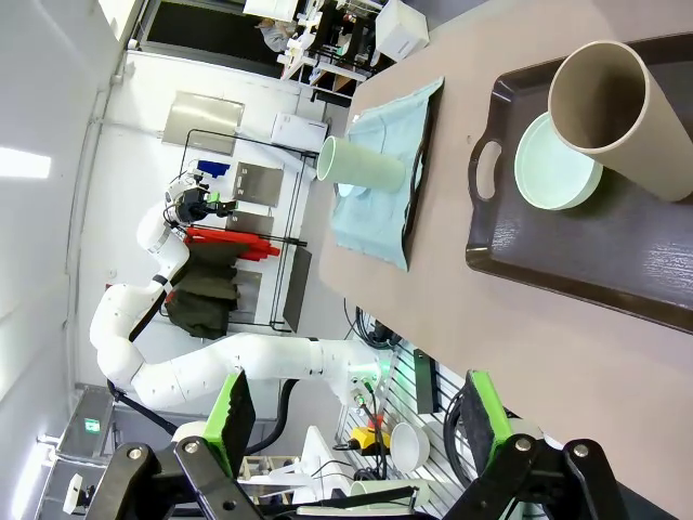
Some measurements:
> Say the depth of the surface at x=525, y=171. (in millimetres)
about 403 mm
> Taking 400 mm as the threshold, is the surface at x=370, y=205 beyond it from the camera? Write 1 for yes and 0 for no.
1
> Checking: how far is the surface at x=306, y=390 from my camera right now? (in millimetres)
about 3619 mm
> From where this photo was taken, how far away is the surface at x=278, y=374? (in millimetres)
about 923 mm
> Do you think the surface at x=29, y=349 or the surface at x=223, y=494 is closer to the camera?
the surface at x=223, y=494
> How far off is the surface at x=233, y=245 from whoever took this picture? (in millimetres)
about 4127 mm
